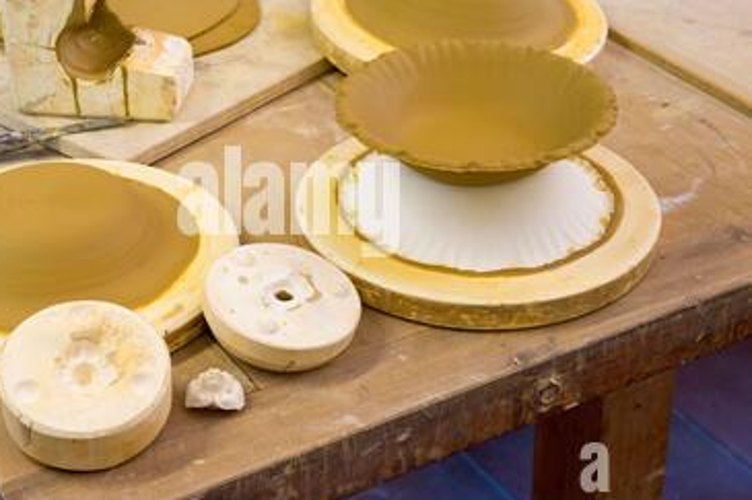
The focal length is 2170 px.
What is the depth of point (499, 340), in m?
1.845
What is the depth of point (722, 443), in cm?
289.6
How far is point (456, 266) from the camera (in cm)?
187.4
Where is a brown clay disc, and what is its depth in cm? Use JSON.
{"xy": [46, 245], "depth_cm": 183.4}
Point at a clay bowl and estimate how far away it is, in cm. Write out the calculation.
Position in the image: (476, 110)
Edges: (336, 105), (614, 112)
Size in the image = √((614 − 336)² + (112 − 105)²) = 278 px
Real size ≈ 24.7 cm
Depth = focal length × real size / size in the image = 2170 × 24.7 / 278 = 192.8 cm
